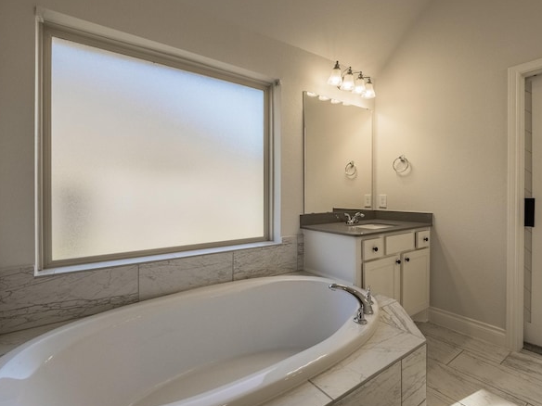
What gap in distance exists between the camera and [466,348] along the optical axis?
195 cm

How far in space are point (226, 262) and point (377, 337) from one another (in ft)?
3.34

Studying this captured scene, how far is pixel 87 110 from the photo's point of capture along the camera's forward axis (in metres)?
1.51

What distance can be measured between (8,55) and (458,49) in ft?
9.50

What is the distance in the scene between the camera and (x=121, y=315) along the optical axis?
1266mm

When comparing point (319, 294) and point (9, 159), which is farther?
point (319, 294)

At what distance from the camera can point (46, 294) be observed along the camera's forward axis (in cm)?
127

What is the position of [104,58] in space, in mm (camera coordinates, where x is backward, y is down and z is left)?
(-1568, -840, 975)

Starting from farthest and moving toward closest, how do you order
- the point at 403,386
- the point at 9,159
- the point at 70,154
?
the point at 70,154 → the point at 9,159 → the point at 403,386

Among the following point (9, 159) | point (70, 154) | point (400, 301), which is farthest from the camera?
point (400, 301)

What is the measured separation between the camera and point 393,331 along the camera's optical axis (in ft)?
3.91

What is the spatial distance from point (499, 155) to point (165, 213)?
2366 mm

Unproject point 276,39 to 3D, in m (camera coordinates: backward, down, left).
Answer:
(-2.07, -1.23, -0.03)

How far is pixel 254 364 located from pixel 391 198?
191 cm

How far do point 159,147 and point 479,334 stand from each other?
8.80 ft

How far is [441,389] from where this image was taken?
5.07 ft

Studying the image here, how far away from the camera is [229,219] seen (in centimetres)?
205

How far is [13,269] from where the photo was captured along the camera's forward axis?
1.22 metres

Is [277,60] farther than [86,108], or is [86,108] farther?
[277,60]

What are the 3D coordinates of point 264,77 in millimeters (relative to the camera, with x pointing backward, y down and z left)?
(-2083, -955, 50)

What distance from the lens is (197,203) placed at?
6.23ft

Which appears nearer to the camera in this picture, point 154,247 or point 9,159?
point 9,159

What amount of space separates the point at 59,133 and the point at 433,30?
2.86 meters
